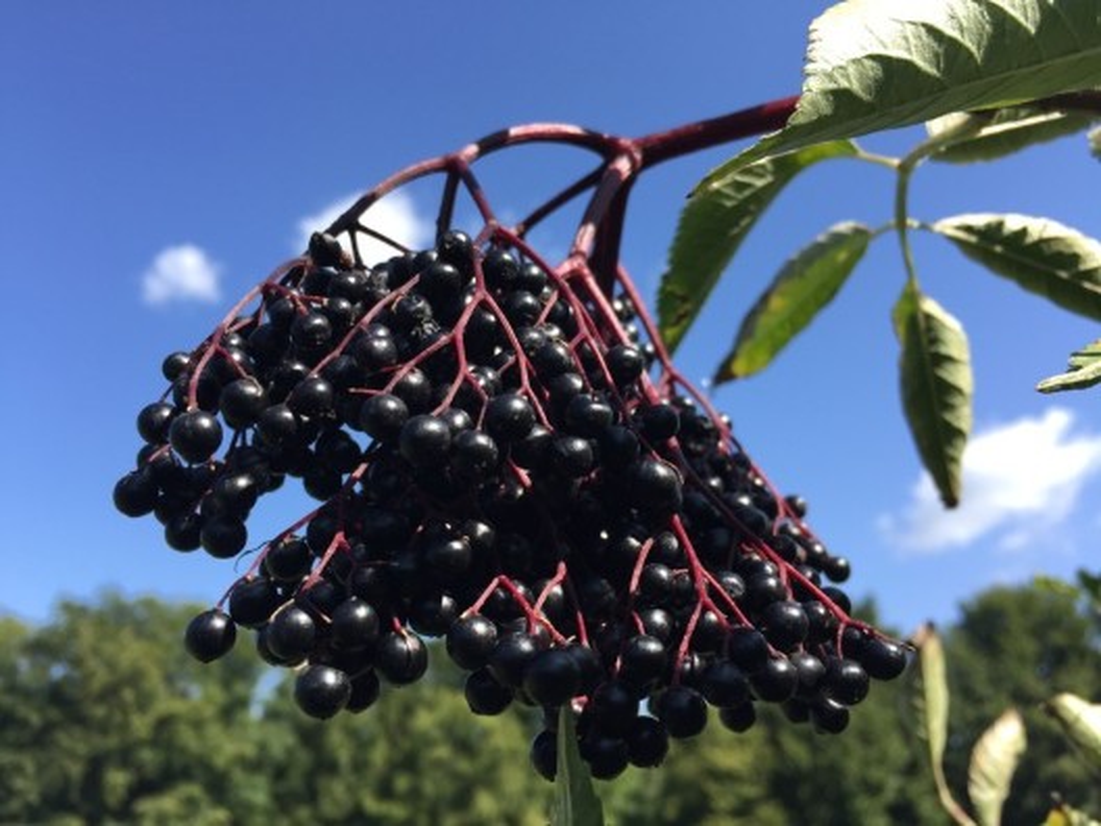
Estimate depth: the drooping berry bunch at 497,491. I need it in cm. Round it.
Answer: Roughly 20 cm.
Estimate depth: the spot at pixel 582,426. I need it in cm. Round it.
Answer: Roughly 20 cm.
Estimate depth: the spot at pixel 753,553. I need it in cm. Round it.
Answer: Roughly 21 cm.
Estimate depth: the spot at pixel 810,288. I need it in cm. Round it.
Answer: Roughly 30 cm.
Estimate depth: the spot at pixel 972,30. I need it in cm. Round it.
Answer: Roughly 17 cm.
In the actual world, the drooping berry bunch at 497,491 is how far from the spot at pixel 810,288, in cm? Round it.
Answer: ~12 cm
